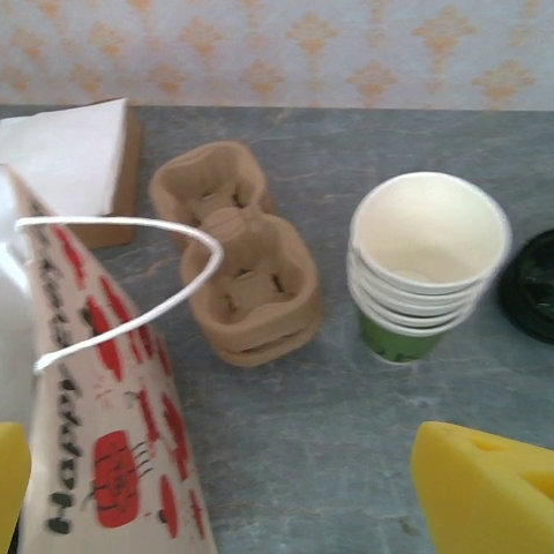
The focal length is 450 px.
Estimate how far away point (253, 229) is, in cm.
40.1
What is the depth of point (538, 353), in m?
0.39
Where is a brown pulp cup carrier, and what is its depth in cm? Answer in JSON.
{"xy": [242, 260], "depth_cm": 41.0}
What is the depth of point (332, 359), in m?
0.43
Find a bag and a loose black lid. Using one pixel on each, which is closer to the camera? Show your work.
Bag: pixel (92, 462), depth ≈ 20.2 cm
Loose black lid: pixel (548, 283), depth ≈ 37.5 cm
Comparison: 20.2 < 37.5
Closer: bag
